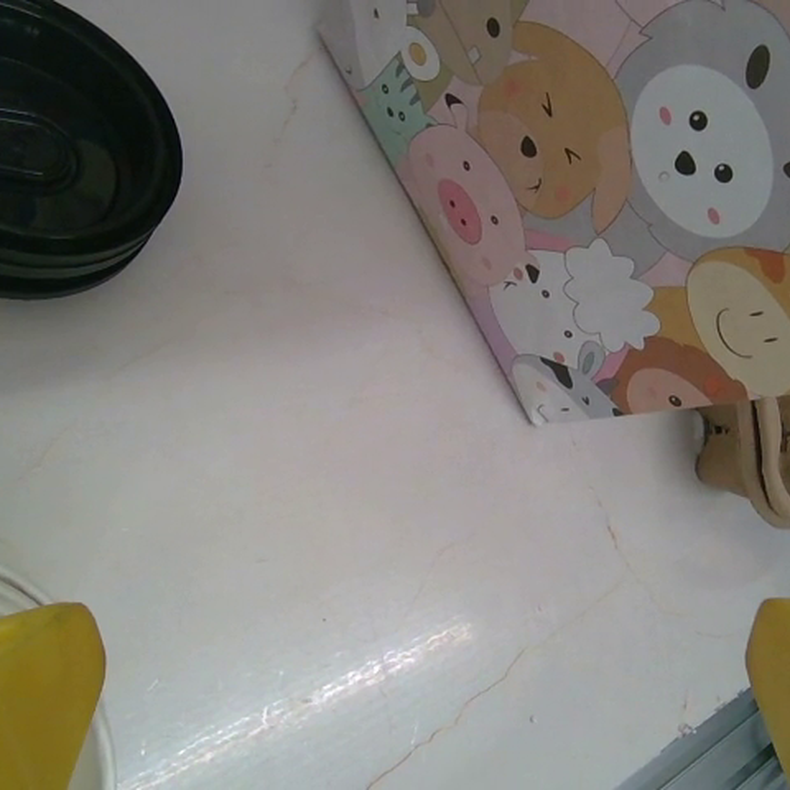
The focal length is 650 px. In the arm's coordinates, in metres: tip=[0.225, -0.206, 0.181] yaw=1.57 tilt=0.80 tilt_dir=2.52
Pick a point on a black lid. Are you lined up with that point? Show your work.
Black lid: at (33, 144)
Going straight down, the gripper lands at: (188, 560)
Gap right in the picture ≈ -0.060 m
Gap up in the picture ≈ 0.131 m
Picture right, in the arm's axes = (cos(yaw), sin(yaw)) = (cos(1.57), sin(1.57)) = (0.001, 1.000)
Picture up, in the arm's axes = (-sin(yaw), cos(yaw)) = (-1.000, 0.001)
Move = gap right × picture right + gap up × picture up = -0.060 × (0.001, 1.000) + 0.131 × (-1.000, 0.001) = (-0.131, -0.060) m
Target = tip + move = (0.225, -0.206) + (-0.131, -0.060) = (0.094, -0.266) m
Length of the move = √((-0.131)² + (-0.060)²) = 0.144 m
Lined up (within 0.02 m)? 0.144 ≥ 0.02, so no
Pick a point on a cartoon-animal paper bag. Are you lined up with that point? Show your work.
Cartoon-animal paper bag: at (672, 196)
Going straight down, the gripper lands at: (188, 560)
Gap right in the picture ≈ 0.104 m
Gap up in the picture ≈ 0.107 m
Picture right, in the arm's axes = (cos(yaw), sin(yaw)) = (cos(1.57), sin(1.57)) = (0.001, 1.000)
Picture up, in the arm's axes = (-sin(yaw), cos(yaw)) = (-1.000, 0.001)
Move = gap right × picture right + gap up × picture up = 0.104 × (0.001, 1.000) + 0.107 × (-1.000, 0.001) = (-0.107, 0.104) m
Target = tip + move = (0.225, -0.206) + (-0.107, 0.104) = (0.118, -0.102) m
Length of the move = √((-0.107)² + 0.104²) = 0.149 m
Lined up (within 0.02 m)? 0.149 ≥ 0.02, so no
